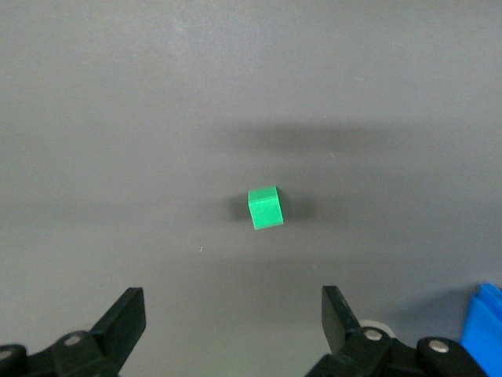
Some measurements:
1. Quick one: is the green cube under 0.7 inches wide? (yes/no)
No.
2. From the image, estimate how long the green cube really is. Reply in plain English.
Probably 1.9 inches.
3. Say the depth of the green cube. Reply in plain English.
Close to 13.8 inches.
